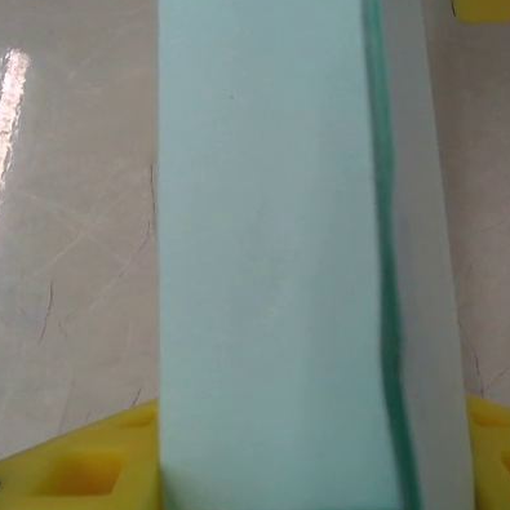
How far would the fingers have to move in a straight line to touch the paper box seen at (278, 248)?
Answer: roughly 0.043 metres
